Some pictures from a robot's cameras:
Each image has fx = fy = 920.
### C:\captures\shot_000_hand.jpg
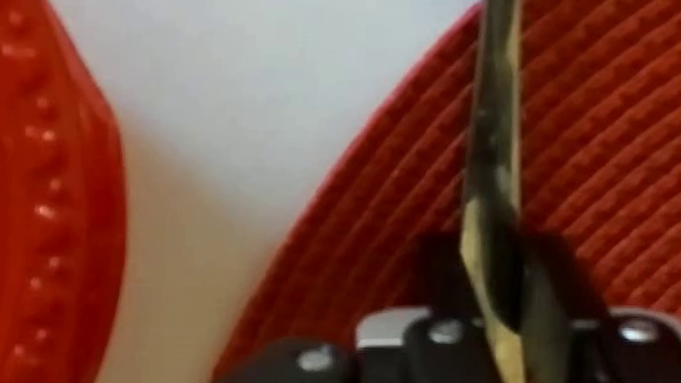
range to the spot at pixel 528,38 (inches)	6.3
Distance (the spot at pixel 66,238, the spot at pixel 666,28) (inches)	4.2
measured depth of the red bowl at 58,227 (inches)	4.7
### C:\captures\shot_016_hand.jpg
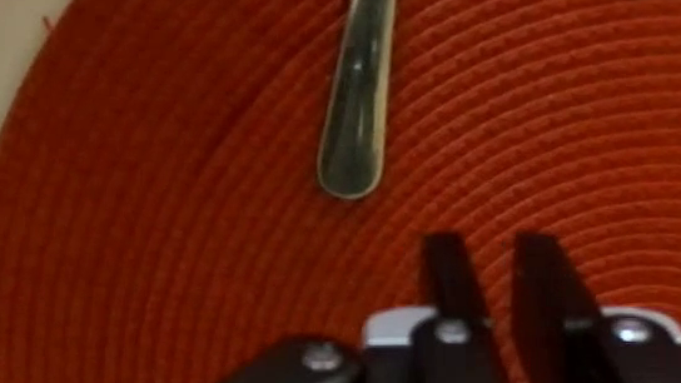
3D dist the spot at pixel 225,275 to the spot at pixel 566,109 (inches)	3.8
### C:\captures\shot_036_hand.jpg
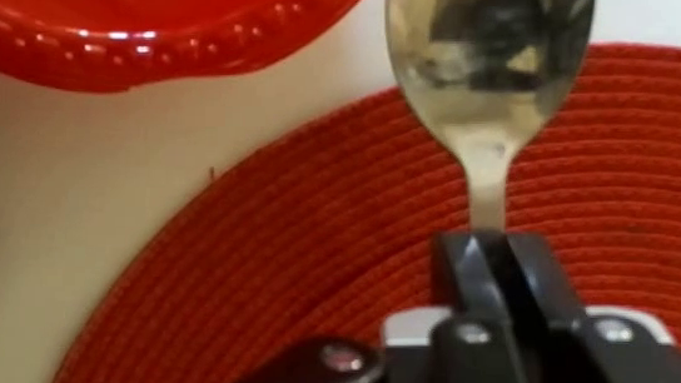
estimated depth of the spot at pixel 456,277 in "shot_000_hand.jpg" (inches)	5.8
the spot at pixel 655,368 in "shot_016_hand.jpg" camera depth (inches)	4.6
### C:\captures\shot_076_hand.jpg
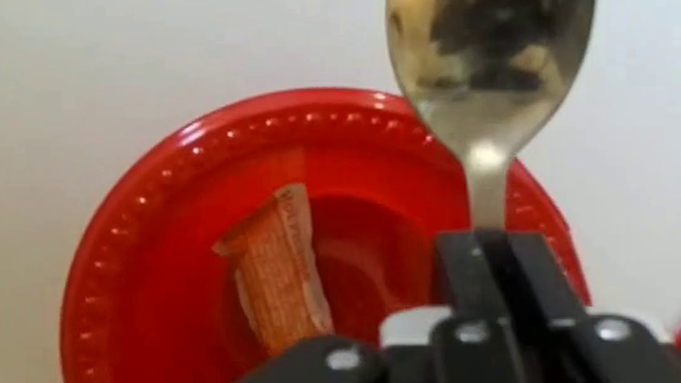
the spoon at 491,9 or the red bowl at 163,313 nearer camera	spoon
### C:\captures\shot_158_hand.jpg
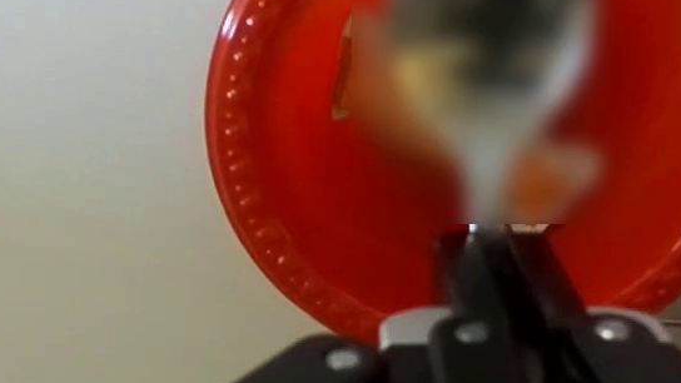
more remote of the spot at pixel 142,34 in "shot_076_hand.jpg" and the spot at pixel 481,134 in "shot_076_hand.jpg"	spot at pixel 142,34 in "shot_076_hand.jpg"
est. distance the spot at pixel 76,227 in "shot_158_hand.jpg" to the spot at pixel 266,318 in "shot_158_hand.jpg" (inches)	2.9
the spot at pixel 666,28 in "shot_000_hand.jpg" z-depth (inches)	6.3
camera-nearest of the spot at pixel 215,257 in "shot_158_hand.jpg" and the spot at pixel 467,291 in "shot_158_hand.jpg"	spot at pixel 467,291 in "shot_158_hand.jpg"
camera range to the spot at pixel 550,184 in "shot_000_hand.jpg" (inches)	6.6
